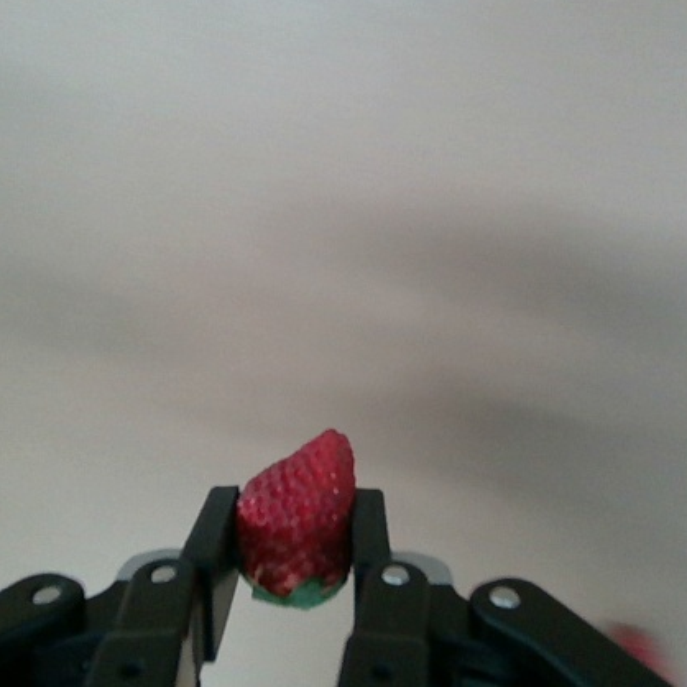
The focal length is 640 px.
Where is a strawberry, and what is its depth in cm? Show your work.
Location: (295, 507)
Endpoints: (295, 452), (295, 605)
Size in pixels = 605 - 452 = 153 px
Physical size ~ 3.5 cm
Depth = focal length * physical size / size in pixels = 640 * 3.5 / 153 = 14.6 cm
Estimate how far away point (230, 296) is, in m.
0.29
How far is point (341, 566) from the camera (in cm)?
14.0
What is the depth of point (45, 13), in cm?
26.9
